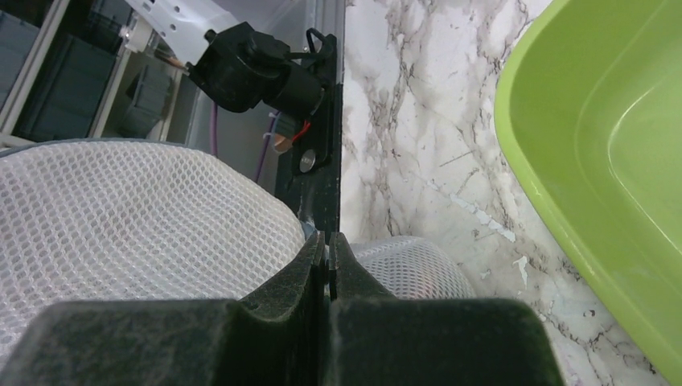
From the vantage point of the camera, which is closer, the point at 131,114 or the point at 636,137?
the point at 636,137

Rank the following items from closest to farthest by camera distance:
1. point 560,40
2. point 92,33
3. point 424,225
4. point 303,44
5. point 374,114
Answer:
point 560,40 < point 424,225 < point 374,114 < point 303,44 < point 92,33

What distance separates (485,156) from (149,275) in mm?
232

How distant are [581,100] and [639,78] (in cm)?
3.2

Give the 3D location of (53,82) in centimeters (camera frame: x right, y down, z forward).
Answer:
(-144.4, -56.3, 171.3)

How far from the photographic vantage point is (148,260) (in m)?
0.157

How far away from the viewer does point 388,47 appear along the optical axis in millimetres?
388

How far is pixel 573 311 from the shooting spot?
0.196 m

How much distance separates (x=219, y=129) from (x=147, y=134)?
1743 mm

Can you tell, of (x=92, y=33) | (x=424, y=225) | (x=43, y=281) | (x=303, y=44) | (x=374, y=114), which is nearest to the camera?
(x=43, y=281)

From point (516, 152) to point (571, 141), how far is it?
6.5cm

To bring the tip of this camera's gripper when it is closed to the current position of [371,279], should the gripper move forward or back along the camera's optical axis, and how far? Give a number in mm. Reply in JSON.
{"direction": "back", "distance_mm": 57}

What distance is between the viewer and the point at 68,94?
1.746 m

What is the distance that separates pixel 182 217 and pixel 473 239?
0.193 metres

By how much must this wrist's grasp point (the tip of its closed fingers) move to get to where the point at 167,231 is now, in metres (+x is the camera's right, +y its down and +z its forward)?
(-0.078, -0.001, 0.017)

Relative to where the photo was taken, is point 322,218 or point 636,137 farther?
point 322,218

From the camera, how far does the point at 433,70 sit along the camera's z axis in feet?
1.072

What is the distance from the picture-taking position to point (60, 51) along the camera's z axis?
1.760 meters

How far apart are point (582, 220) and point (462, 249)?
11.0 cm

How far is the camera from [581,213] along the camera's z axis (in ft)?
0.514

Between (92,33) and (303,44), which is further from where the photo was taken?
(92,33)

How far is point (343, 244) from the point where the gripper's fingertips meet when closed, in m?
0.026

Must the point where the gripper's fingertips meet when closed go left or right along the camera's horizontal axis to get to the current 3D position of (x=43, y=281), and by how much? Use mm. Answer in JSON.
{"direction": "left", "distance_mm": 114}

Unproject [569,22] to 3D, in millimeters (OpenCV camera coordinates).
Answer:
(113, -86, 172)

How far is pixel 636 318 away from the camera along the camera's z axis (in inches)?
4.63

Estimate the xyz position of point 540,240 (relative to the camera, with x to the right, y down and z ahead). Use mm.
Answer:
(125, 29, 219)

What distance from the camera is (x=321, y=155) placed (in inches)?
16.29
